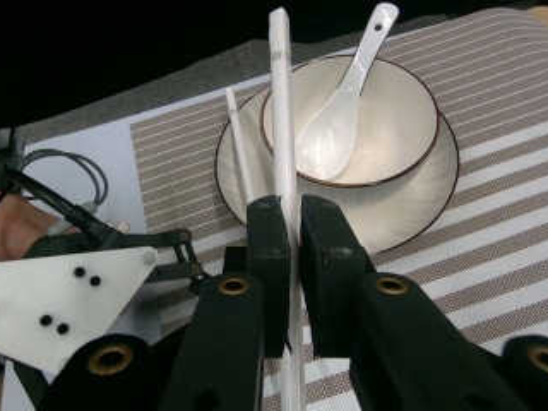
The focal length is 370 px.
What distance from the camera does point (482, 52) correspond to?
0.36 m

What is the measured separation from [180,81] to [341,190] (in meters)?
1.18

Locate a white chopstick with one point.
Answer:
(279, 103)

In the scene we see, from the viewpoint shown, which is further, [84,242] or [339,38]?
[339,38]

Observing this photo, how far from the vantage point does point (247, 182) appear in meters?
0.30

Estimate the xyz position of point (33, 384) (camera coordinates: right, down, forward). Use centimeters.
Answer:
(-11.9, 8.9, 17.9)

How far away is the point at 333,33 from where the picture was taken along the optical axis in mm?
1253

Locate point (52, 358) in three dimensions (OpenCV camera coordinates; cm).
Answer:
(-8.5, 5.9, 13.8)

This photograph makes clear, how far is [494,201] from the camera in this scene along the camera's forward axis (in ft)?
0.93

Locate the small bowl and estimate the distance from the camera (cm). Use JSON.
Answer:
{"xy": [384, 112], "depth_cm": 27.7}

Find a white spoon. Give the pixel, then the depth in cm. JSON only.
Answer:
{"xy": [334, 120], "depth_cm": 28.1}

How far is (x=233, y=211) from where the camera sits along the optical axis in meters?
0.27

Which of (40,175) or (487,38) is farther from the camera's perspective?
(487,38)

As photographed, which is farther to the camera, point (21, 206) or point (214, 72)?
point (214, 72)

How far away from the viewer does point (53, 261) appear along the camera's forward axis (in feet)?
0.47

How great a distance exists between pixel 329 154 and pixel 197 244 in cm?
12.3

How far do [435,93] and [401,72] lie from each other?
10.3 cm

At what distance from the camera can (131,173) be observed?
33.7 centimetres

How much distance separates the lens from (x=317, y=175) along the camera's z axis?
280mm

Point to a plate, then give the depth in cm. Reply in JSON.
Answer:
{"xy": [418, 209], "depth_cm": 26.5}

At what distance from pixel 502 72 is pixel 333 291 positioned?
0.36 metres
